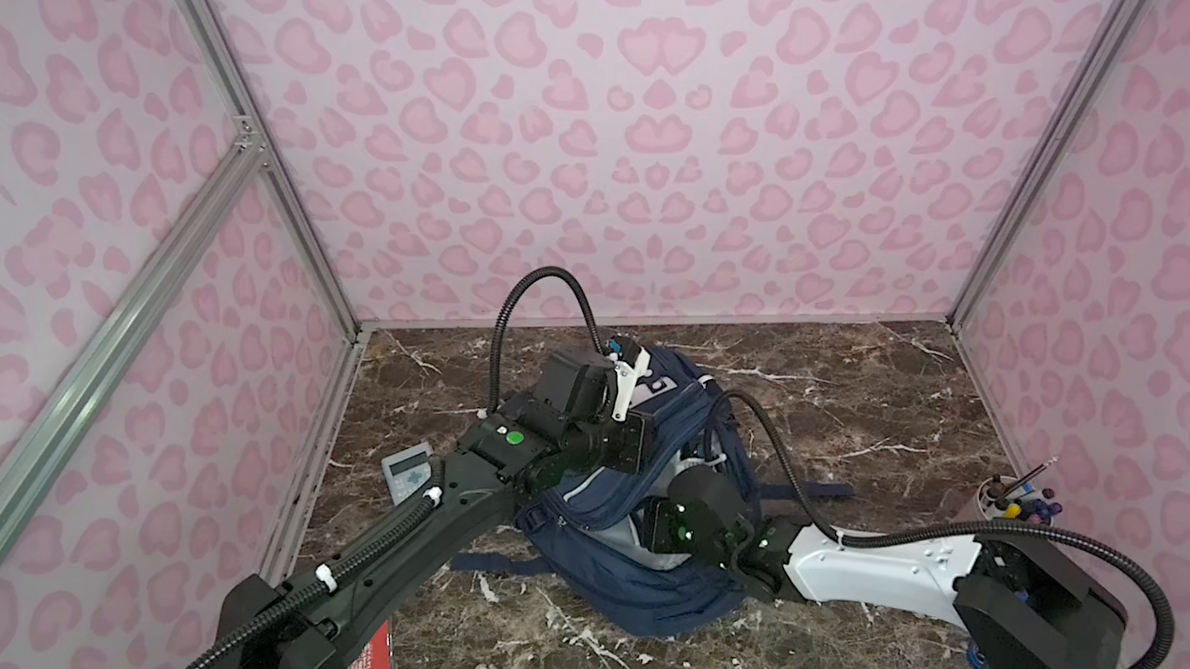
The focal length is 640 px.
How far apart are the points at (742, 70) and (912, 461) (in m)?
0.66
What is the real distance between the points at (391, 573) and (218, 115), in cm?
78.0
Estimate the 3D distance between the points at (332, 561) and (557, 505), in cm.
36.8
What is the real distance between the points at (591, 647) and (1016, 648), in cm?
54.0
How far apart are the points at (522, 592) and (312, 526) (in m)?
0.35
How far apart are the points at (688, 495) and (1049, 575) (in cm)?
31.9
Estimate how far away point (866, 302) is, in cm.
124.8
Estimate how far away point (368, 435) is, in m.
1.07
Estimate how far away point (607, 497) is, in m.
0.78
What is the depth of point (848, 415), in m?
1.09
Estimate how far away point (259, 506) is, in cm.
99.5
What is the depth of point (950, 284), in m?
1.20
